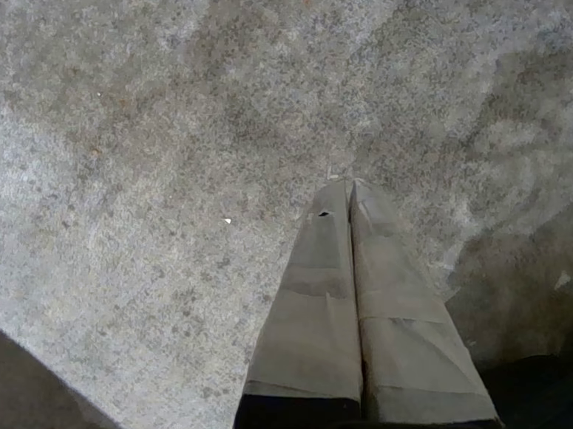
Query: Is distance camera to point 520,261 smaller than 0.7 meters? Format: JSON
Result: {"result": true}
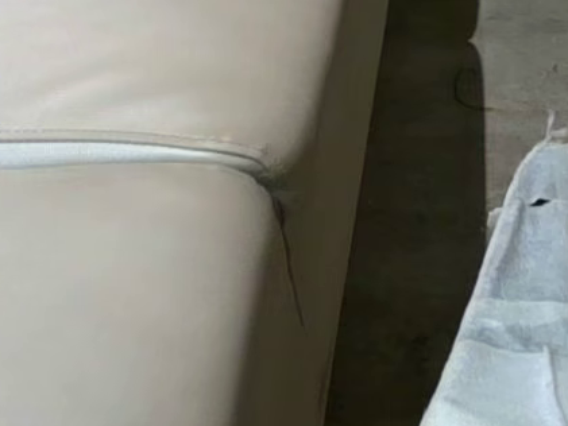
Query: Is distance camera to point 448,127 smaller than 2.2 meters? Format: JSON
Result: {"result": true}
